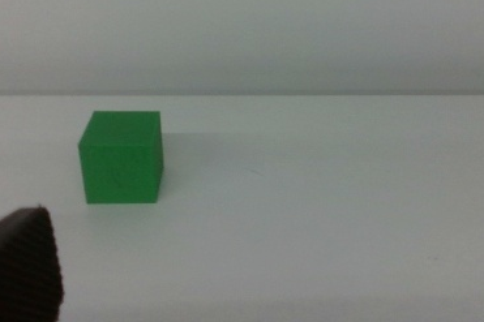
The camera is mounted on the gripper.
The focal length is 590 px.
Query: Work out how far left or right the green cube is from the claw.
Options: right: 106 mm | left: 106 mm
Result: left: 106 mm
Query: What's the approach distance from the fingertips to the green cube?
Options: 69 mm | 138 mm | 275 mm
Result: 275 mm
